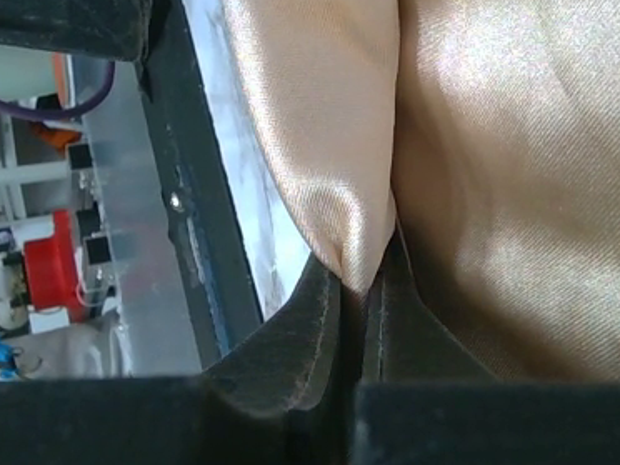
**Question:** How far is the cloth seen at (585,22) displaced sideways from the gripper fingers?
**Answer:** right: 3.4 centimetres

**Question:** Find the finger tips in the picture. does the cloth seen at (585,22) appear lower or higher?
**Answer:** higher

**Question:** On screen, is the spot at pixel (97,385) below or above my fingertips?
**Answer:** below

